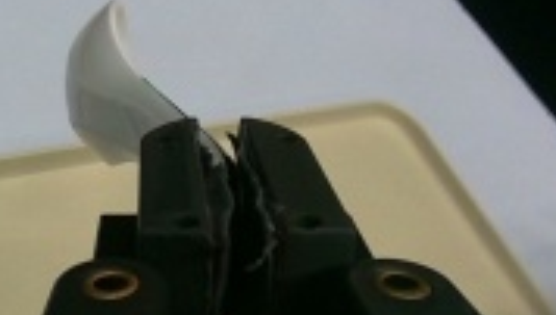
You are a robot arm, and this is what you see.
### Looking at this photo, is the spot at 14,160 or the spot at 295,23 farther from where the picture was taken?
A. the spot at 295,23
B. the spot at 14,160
A

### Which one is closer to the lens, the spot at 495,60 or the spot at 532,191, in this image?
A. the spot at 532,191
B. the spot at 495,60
A

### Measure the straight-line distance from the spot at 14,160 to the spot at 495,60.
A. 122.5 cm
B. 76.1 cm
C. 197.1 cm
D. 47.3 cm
D

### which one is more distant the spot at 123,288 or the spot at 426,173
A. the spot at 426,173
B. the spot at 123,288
A

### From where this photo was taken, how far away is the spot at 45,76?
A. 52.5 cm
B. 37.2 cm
B

